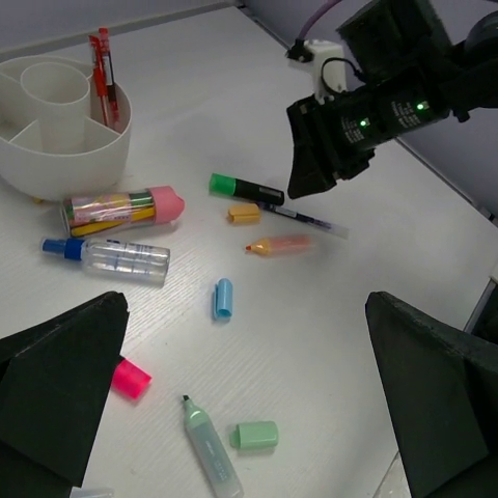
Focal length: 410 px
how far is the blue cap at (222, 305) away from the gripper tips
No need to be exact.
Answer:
roughly 30 centimeters
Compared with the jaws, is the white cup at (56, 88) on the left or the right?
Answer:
left
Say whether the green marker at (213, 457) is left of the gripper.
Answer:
yes
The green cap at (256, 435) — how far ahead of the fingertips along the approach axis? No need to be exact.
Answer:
roughly 3 centimeters
